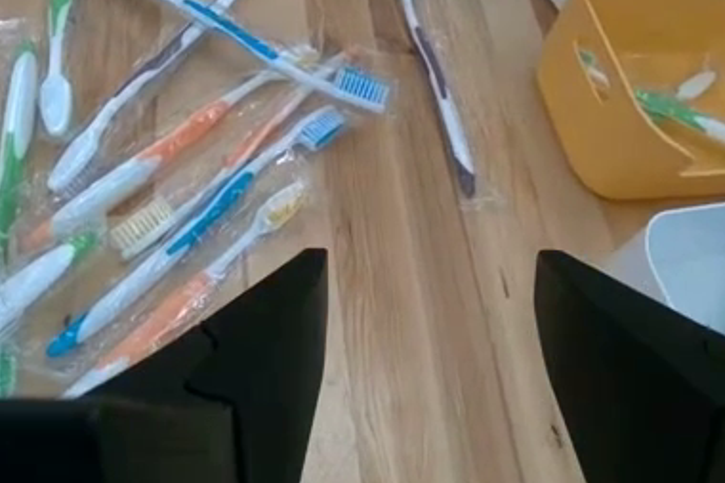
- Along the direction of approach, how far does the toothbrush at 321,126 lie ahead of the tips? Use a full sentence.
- Depth-wise, along the approach, the toothbrush at 321,126 lies in front of the fingers by 0.225 metres.
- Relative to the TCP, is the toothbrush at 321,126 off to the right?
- No
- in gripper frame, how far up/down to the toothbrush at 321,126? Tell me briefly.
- Go 0.041 metres down.
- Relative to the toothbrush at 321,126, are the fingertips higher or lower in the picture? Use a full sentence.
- The fingertips are lower in the picture.
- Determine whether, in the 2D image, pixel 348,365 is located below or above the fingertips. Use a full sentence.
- In the 2D image, pixel 348,365 is below the fingertips.
